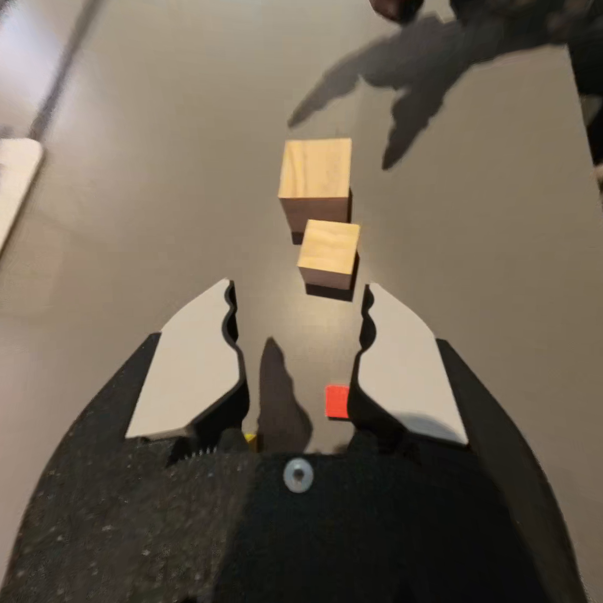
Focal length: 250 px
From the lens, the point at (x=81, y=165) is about 29 cm away.
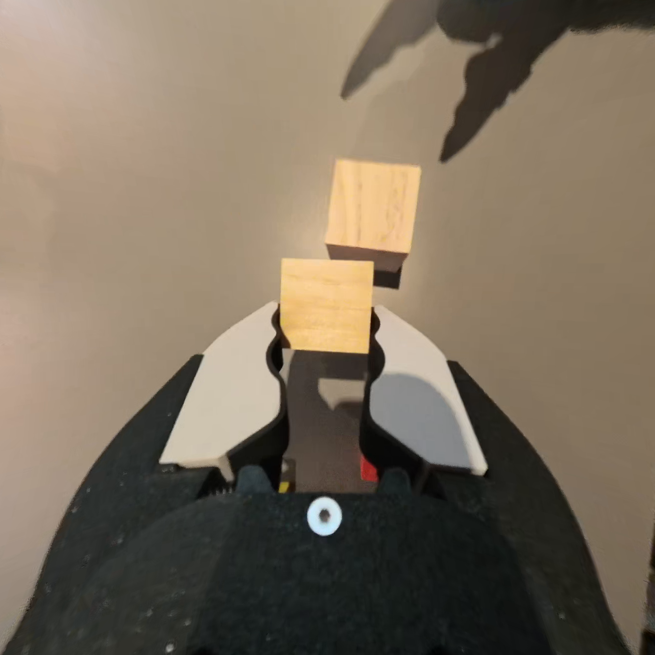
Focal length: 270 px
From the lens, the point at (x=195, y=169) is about 23 cm away.
